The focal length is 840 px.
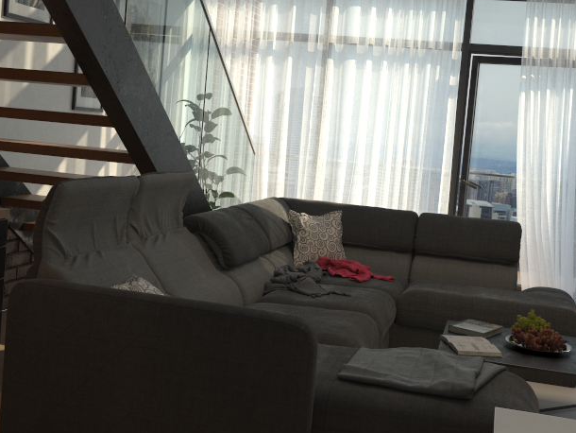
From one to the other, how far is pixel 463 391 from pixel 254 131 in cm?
473

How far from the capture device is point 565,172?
21.3ft

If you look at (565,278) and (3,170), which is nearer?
(3,170)

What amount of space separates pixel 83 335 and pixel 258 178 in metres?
4.55

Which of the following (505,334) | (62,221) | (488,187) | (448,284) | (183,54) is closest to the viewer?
(62,221)

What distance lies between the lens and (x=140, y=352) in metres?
2.71

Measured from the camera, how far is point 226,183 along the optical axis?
5.17 metres

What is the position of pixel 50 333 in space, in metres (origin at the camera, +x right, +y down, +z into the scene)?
(-0.78, 0.38, 2.79)

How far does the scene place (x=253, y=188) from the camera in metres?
7.20

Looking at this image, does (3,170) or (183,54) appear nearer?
(183,54)

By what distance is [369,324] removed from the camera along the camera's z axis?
12.4 feet

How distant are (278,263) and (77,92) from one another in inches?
74.6

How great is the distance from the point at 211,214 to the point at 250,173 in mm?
1372

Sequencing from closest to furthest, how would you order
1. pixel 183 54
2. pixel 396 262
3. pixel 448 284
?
1. pixel 183 54
2. pixel 448 284
3. pixel 396 262

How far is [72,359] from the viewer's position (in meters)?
2.77

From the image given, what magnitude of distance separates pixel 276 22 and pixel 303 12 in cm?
26

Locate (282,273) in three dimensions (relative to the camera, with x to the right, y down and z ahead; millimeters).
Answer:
(-28, 310, 4575)

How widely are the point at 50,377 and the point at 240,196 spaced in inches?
110

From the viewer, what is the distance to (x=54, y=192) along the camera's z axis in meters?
2.88

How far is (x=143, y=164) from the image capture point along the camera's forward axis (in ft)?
13.1

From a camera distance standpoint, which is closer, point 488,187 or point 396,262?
point 396,262

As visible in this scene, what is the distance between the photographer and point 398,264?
5.23 metres

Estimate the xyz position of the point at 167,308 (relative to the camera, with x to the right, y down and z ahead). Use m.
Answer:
(-0.38, 0.29, 2.69)
